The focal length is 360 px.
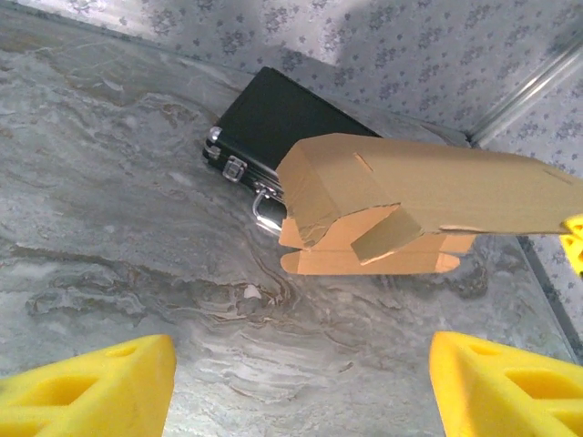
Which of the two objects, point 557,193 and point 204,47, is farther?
point 204,47

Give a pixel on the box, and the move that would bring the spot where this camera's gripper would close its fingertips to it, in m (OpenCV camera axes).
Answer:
(410,196), offset (0.081, -0.052, 0.165)

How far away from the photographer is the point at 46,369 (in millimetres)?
71

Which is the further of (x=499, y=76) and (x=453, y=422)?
(x=499, y=76)

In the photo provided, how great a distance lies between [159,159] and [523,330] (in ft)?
2.119

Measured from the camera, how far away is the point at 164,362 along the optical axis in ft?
0.287

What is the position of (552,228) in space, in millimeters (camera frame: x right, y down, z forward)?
(179, 7, 247)

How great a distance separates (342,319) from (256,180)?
0.716 feet

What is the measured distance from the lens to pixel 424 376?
1.565ft

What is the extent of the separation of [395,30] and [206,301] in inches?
22.80

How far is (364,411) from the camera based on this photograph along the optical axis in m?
0.418

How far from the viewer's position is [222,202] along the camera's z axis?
0.487m

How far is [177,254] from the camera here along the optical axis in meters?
0.422

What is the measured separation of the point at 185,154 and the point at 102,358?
18.00 inches

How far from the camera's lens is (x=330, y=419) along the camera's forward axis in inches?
15.65

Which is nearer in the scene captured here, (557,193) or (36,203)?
(557,193)

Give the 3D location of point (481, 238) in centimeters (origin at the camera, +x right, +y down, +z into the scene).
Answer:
(36.1, 3.9, 69.2)

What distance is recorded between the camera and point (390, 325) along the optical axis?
0.497 metres
